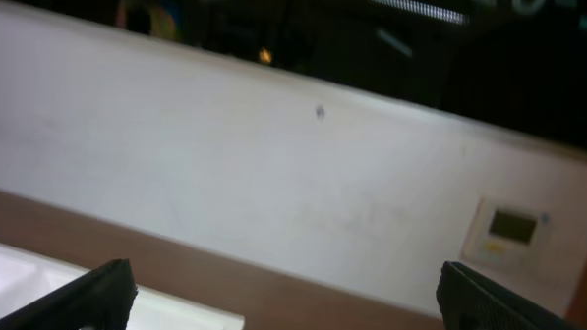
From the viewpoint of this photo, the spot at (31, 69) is 62.9 cm away.
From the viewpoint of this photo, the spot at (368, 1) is 61.1 cm away.
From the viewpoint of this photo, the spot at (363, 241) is 64.6 cm away.
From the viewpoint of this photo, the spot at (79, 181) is 65.0 cm away.
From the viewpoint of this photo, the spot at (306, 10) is 61.5 cm away.
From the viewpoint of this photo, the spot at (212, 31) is 62.3 cm away.
